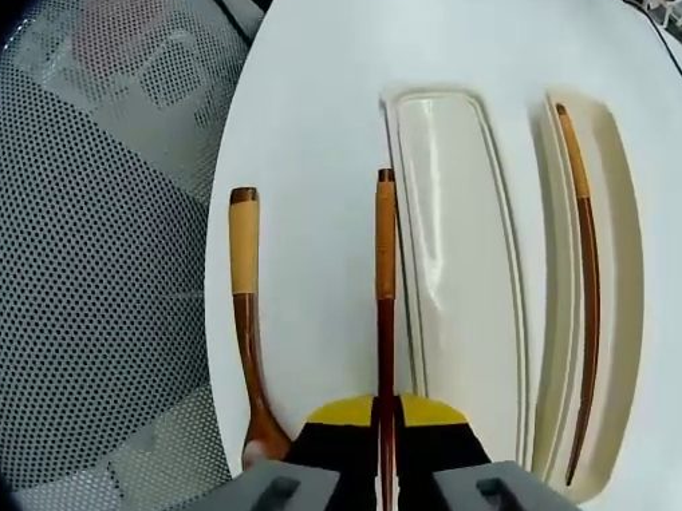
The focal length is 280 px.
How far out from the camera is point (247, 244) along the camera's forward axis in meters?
0.135

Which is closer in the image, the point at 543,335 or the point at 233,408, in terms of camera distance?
the point at 543,335

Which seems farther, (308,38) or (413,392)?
(308,38)

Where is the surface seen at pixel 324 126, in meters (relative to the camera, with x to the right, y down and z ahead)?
(-0.011, -0.072, 0.146)

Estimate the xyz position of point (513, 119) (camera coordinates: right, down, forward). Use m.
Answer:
(0.097, -0.082, 0.129)

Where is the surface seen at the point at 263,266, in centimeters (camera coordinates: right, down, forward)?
(-3.9, 0.5, 13.7)

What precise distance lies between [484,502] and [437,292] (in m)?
0.092

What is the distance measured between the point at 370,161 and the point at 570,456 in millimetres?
198

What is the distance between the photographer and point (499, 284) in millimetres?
116

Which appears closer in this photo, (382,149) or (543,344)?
(543,344)

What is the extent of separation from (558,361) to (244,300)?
0.513 ft

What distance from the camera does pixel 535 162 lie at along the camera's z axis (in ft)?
0.401

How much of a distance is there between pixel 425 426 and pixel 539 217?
113mm

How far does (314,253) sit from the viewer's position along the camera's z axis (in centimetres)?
13.4

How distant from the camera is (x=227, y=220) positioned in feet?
0.480

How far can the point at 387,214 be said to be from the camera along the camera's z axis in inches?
5.04

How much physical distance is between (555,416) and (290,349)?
13.6 centimetres

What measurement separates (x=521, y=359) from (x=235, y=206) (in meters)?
0.163

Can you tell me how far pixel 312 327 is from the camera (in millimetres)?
128

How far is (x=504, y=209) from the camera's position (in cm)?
12.1

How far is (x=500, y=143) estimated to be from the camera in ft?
0.417
